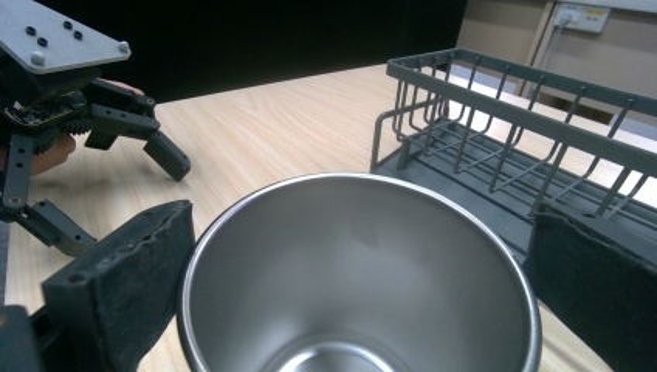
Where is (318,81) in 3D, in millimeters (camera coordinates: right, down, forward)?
(-15, -161, 521)

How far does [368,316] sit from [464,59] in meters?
0.25

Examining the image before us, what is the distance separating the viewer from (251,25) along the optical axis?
2.868 ft

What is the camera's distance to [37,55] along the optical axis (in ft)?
0.57

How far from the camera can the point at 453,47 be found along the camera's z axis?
1.47m

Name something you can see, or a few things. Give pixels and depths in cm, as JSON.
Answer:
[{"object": "cup", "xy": [357, 272], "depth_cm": 11.8}]

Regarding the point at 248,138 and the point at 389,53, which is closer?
the point at 248,138

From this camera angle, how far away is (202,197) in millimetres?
274

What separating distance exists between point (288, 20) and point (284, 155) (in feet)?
2.44

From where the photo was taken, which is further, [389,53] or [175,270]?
[389,53]

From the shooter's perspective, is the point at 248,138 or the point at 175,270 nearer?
the point at 175,270

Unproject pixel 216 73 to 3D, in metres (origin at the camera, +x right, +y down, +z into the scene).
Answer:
(-0.291, -0.292, 0.876)

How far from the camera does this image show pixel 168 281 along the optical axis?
7.2 cm

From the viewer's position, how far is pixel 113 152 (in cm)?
32.6

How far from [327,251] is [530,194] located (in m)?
0.19

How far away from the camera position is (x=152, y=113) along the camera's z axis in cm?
28.2

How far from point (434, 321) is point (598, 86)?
0.713 ft

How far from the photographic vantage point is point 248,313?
0.321 feet
